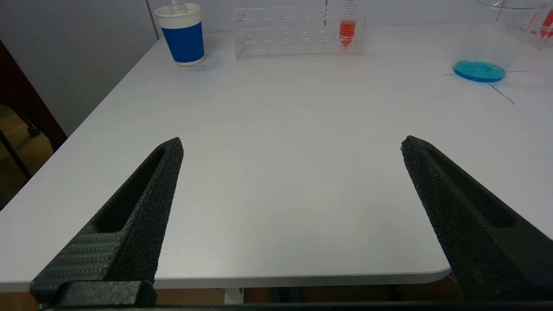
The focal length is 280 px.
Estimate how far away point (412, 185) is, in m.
0.280
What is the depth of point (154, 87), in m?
0.470
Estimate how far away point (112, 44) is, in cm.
73.2
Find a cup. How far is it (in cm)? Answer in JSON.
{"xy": [181, 23], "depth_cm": 46.9}
